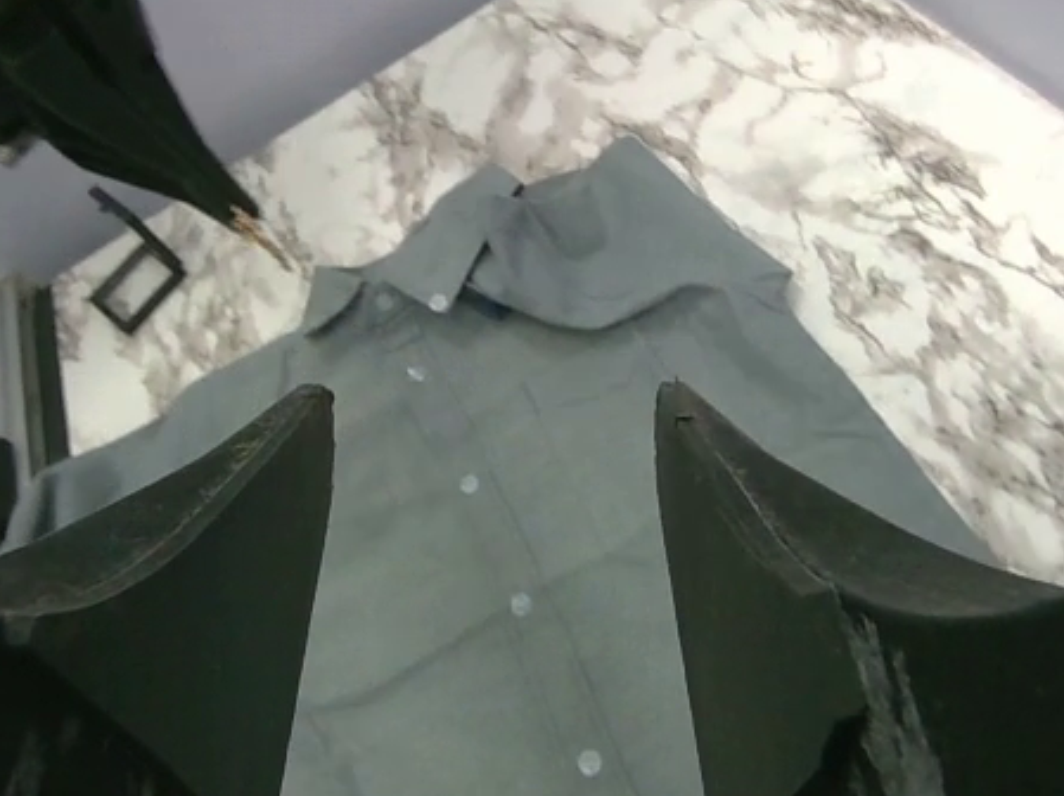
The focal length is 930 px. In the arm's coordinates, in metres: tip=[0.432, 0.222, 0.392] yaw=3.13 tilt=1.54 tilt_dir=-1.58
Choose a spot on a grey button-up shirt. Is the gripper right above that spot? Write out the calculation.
Grey button-up shirt: pixel (494, 697)
Where the gripper would land: (771, 792)
Error right in the picture ~ -0.138 m
Error up in the picture ~ 0.055 m
Picture right, in the arm's axes = (cos(yaw), sin(yaw)) = (cos(3.13), sin(3.13)) = (-1.000, 0.012)
Picture up, in the arm's axes = (-sin(yaw), cos(yaw)) = (-0.012, -1.000)
Move = error right * picture right + error up * picture up = -0.138 * (-1.000, 0.012) + 0.055 * (-0.012, -1.000) = (0.137, -0.057) m
Goal = tip + move = (0.432, 0.222) + (0.137, -0.057) = (0.569, 0.165) m
Distance to move = sqrt(0.137**2 + (-0.057)**2) = 0.148 m
Lined up (within 0.02 m)? 0.148 >= 0.02, so no
